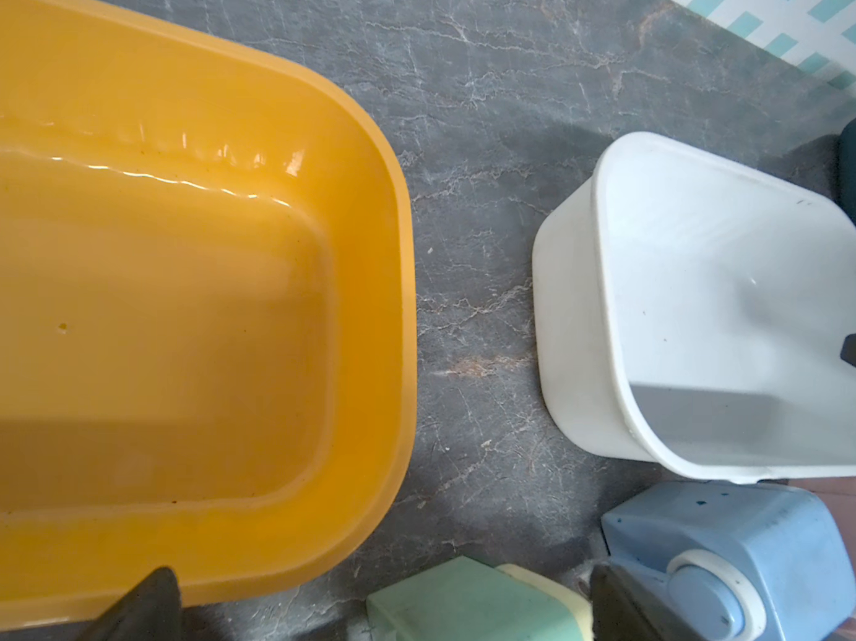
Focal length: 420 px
Could you estimate how far the yellow tub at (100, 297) is from the fingertips of the gripper in meters? Digits only.
0.153
